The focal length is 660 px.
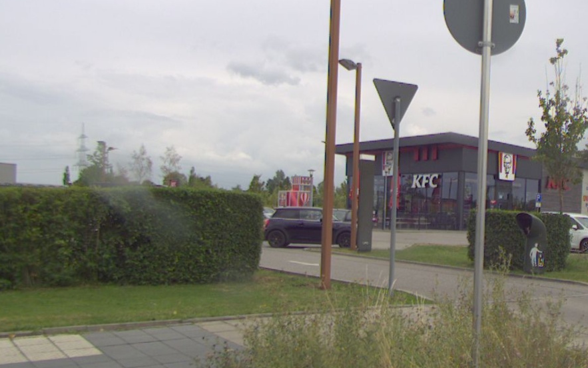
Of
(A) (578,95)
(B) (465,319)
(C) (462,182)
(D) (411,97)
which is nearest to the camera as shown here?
(B) (465,319)

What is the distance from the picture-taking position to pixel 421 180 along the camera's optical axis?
48.7m

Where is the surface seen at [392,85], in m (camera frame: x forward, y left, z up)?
(10.27, -1.56, 1.47)

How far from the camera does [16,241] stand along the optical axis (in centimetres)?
1027

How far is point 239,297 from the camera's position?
366 inches

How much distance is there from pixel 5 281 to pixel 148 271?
194 centimetres

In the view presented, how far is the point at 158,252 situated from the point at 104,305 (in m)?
2.38

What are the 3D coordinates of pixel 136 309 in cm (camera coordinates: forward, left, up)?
(820, 183, -144)

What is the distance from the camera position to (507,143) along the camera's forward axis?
1849 inches

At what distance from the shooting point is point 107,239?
35.2ft

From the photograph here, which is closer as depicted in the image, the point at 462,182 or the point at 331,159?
the point at 331,159

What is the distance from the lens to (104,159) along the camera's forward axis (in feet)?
176

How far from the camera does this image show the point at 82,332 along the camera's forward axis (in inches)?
274

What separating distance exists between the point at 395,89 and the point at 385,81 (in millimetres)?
219

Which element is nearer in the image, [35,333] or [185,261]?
[35,333]

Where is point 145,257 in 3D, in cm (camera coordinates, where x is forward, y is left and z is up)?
(1081, 227, -111)

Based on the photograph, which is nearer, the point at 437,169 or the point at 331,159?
the point at 331,159

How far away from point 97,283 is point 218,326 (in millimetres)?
3885

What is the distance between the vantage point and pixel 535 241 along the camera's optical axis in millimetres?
14369

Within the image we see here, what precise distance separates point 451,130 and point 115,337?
3979 cm

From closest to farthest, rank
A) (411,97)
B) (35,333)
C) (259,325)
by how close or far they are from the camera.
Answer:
(35,333)
(259,325)
(411,97)

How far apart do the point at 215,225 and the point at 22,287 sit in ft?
9.54

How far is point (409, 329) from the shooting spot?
7.38m
